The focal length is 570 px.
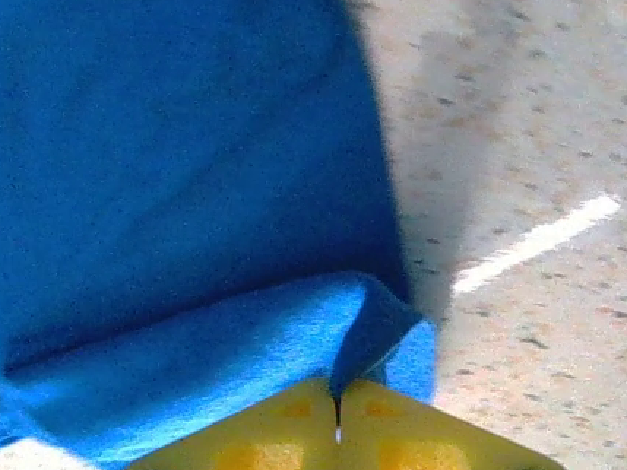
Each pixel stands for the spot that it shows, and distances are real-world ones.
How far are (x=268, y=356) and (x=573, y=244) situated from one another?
8.5 cm

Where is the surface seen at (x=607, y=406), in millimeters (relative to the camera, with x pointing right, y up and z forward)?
(76, -44, 148)

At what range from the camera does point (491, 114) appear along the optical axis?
12.3 cm

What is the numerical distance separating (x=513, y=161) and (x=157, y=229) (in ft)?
0.33

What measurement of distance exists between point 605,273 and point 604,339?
0.73 inches

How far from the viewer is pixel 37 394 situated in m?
0.20

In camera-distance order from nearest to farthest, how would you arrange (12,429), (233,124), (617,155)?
1. (617,155)
2. (233,124)
3. (12,429)

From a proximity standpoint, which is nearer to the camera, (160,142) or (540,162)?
(540,162)

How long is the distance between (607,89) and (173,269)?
0.410 feet

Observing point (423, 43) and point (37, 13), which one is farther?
point (37, 13)

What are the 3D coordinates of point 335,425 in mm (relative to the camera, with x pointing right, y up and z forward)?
(3, -25, 77)

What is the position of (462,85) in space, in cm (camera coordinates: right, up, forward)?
(3.3, 3.3, 12.2)

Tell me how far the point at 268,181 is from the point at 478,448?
0.303 ft

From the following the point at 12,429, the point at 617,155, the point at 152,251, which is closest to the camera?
the point at 617,155

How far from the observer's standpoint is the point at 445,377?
0.525 feet

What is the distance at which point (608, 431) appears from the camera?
151mm

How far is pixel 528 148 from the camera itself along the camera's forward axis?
0.12 meters

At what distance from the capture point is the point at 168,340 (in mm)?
175

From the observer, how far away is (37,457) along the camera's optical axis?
24.8cm

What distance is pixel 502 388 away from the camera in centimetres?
15.6

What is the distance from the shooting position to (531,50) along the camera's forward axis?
114mm

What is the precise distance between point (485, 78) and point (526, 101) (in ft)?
0.03

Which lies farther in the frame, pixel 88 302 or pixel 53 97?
pixel 88 302
